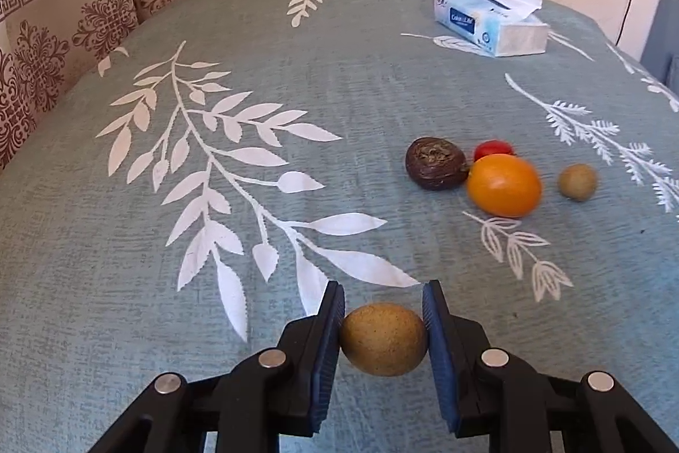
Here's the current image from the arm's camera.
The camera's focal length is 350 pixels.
The real-world width of the dark round fruit at (436, 163) is close to 0.038 metres.
From the camera's viewpoint, the farther of the small tan round fruit at (385, 339) and the dark round fruit at (436, 163) is the dark round fruit.
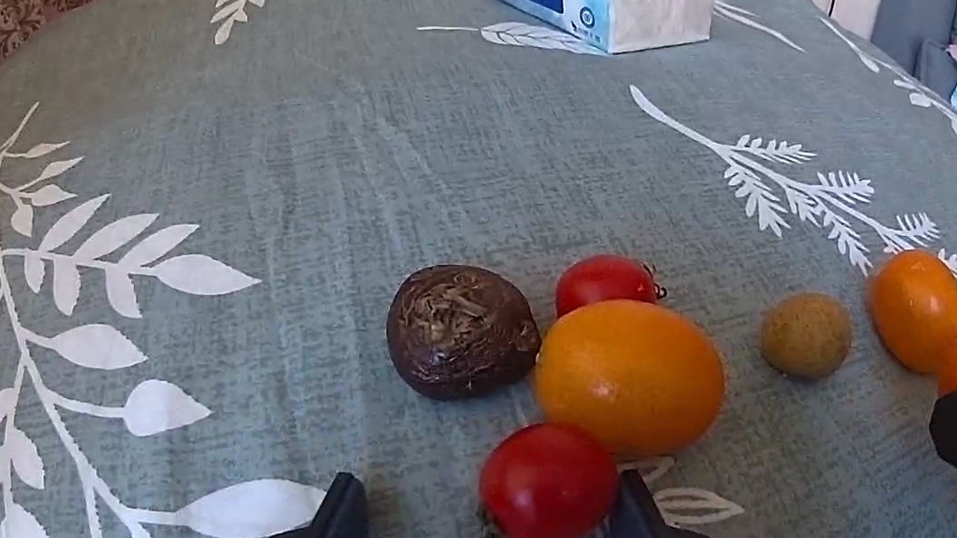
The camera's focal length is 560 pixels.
The real-world width of the small red fruit at (545, 485) is close to 0.027 metres.
From the camera's viewpoint, the farther of the dark fruit at (459, 325) and the small red fruit at (545, 485) is the dark fruit.
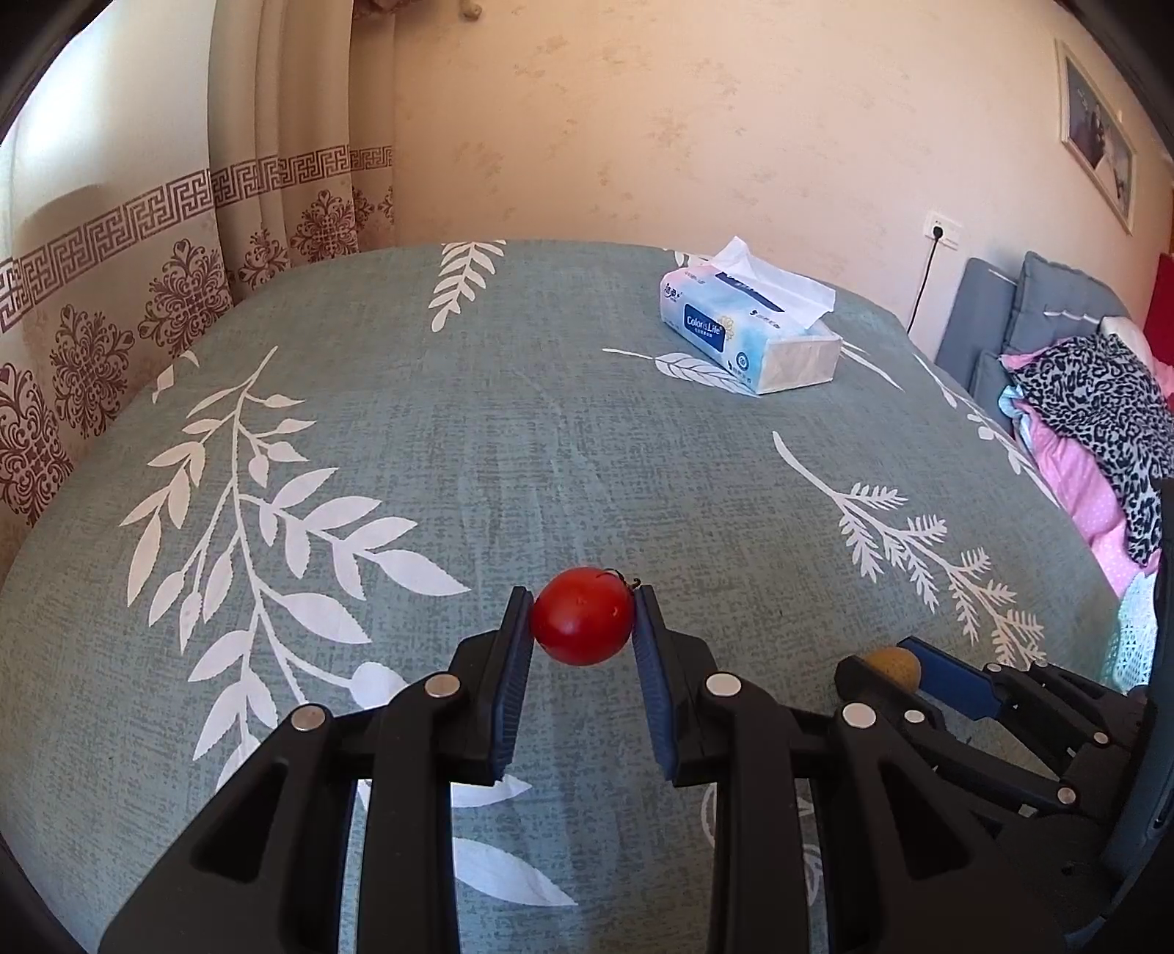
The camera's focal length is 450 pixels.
The real-world width of the red tomato is close to 0.027 metres.
From the camera's viewpoint, the farther of the tissue box and the red tomato is the tissue box.
